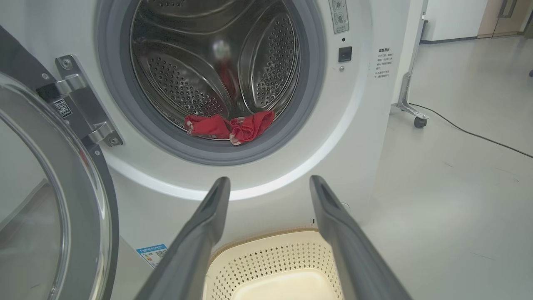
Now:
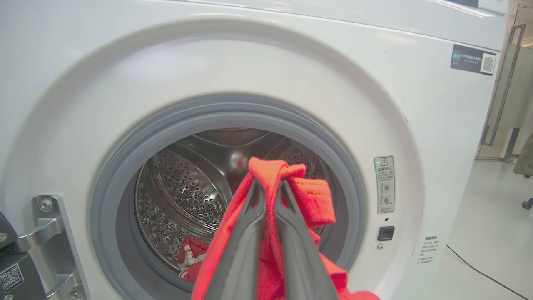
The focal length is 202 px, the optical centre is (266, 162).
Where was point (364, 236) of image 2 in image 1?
[326, 60]
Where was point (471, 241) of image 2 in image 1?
[473, 110]
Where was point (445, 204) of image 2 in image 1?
[396, 14]
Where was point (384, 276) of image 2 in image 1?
[350, 97]
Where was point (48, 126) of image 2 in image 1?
out of view
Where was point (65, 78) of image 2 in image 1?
out of view
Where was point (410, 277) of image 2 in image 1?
[372, 94]
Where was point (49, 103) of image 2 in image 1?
out of view
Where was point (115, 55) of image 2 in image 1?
out of view
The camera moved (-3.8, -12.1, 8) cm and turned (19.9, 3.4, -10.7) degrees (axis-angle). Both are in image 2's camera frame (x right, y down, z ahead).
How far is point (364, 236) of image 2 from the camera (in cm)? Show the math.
Same point in image 1: (326, 60)
Lens distortion: small
Without the rotation = (326, 60) rotated by (-19.9, -3.4, 10.7) degrees = (318, 148)
Shift in y = 148 - 236 = -88 px
Pixels from centre = 148 - 162 = -14 px
Depth = (focal length · move down - pixels from centre · move ahead) / shift = (202 · (-12.1) - (-14) · 8) / (-88) = (-2444.2 - (-112)) / (-88) = -2332.2 / (-88) = 26.5 cm
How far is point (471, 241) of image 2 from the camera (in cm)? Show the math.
Same point in image 1: (473, 110)
Lens distortion: too large to triangulate
Depth by eye ≈ 104.2 cm
